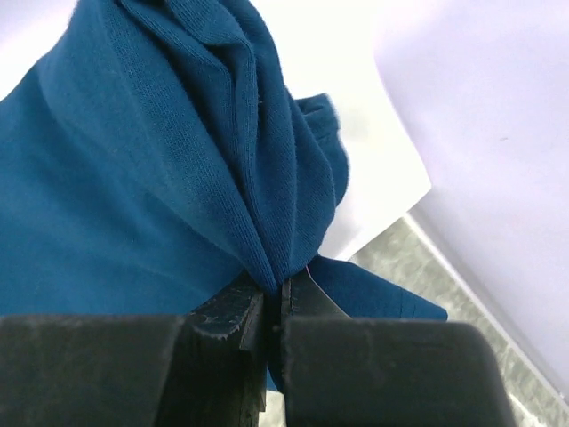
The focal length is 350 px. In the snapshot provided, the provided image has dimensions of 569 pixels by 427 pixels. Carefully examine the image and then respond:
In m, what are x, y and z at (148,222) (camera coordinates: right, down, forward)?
(-0.061, 0.005, 0.148)

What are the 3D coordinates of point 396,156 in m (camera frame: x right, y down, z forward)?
(0.082, -0.043, 0.273)

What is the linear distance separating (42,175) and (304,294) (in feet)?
0.458

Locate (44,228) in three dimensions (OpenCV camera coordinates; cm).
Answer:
(-11.8, 0.8, 16.5)

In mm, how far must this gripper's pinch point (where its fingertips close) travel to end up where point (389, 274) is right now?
181

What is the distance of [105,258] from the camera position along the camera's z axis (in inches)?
6.40

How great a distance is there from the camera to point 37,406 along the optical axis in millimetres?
29

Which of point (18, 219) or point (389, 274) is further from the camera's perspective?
point (389, 274)

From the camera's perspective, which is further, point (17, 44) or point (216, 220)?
point (17, 44)

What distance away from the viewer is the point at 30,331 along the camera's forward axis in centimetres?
3.3

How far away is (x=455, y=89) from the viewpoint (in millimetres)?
220

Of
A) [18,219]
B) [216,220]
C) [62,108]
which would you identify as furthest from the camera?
[18,219]

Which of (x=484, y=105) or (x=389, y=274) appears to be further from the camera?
(x=389, y=274)

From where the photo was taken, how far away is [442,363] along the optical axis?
0.031 meters

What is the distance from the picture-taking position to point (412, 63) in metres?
0.230

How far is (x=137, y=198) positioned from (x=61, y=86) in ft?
0.165

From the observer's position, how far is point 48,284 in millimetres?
170

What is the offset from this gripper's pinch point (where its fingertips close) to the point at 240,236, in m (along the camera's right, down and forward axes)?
(-0.010, -0.011, -0.042)

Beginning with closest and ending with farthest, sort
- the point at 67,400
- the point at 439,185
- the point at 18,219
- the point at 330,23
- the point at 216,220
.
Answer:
the point at 67,400 → the point at 216,220 → the point at 18,219 → the point at 330,23 → the point at 439,185

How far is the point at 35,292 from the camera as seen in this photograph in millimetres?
170

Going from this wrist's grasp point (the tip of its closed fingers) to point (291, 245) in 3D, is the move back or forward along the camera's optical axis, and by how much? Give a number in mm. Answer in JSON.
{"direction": "back", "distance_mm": 37}

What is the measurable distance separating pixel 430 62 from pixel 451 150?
70mm

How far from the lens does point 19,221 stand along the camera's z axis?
0.165 meters

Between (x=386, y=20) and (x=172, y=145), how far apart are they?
7.12 inches

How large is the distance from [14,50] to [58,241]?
0.119 meters

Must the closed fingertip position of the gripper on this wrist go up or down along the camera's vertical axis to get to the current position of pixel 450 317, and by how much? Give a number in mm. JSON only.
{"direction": "down", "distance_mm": 77}

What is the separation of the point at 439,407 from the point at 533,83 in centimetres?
20.9
